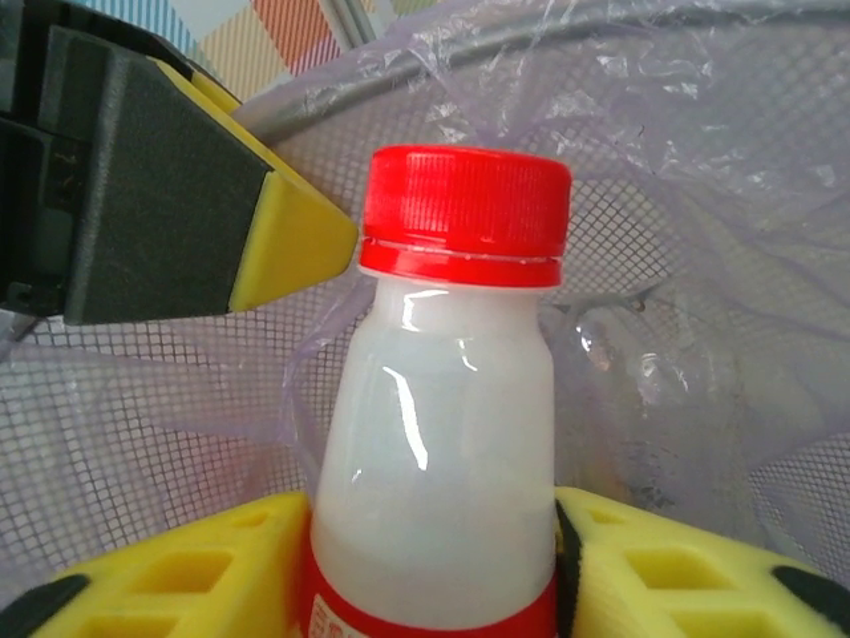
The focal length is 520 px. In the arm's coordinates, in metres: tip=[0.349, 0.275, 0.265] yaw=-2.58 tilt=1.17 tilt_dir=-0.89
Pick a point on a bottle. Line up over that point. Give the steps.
Bottle: at (438, 399)
Spot straight below the gripper: (427, 517)
Offset right in the picture ≈ 0.012 m
Offset up in the picture ≈ 0.003 m
Picture right, in the arm's axes = (cos(yaw), sin(yaw)) = (cos(-2.58), sin(-2.58)) = (-0.846, -0.533)
Picture up, in the arm's axes = (-sin(yaw), cos(yaw)) = (0.533, -0.846)
Move = offset right * picture right + offset up * picture up = 0.012 * (-0.846, -0.533) + 0.003 * (0.533, -0.846) = (-0.009, -0.009) m
New position = tip + move = (0.349, 0.275) + (-0.009, -0.009) = (0.340, 0.266) m
Distance to move = sqrt((-0.009)^2 + (-0.009)^2) = 0.013 m
Lined up already (within 0.02 m)? 0.013 < 0.02, so yes
